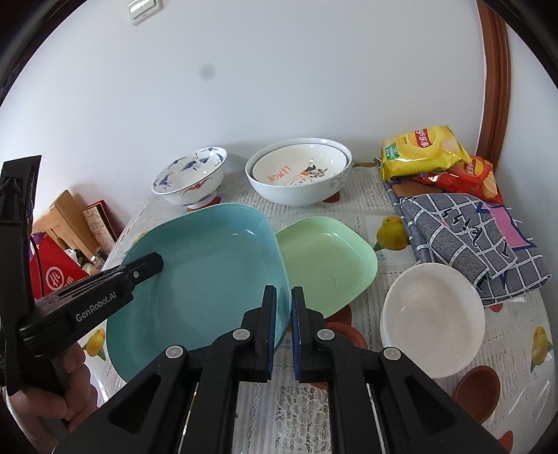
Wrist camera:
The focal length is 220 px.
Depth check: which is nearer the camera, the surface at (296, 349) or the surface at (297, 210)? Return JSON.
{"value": "surface at (296, 349)"}
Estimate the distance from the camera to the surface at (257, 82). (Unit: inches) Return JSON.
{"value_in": 14.4}
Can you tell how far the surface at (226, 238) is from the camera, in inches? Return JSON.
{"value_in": 7.1}
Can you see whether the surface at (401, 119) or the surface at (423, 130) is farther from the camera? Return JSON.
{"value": "surface at (401, 119)"}
